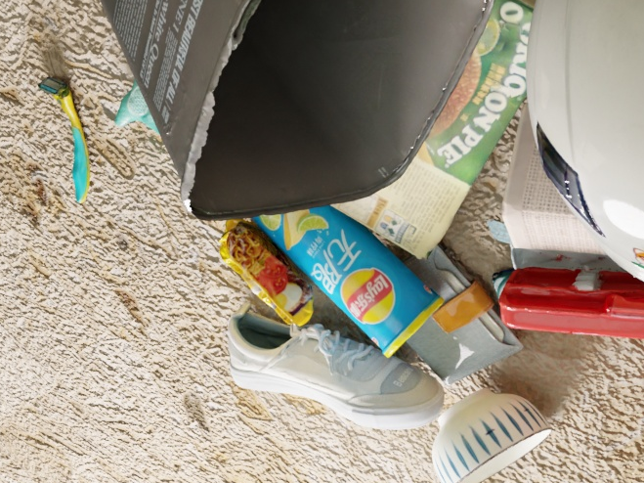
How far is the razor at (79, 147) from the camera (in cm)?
91.1
